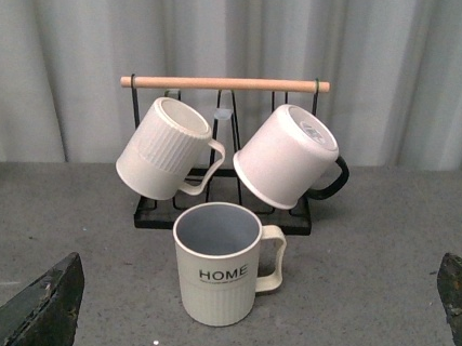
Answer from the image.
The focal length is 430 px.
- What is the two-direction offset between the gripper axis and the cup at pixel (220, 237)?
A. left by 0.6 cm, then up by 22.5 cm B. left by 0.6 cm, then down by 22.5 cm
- B
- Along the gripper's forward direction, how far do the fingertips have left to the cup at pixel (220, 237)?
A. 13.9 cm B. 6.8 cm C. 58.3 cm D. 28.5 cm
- D
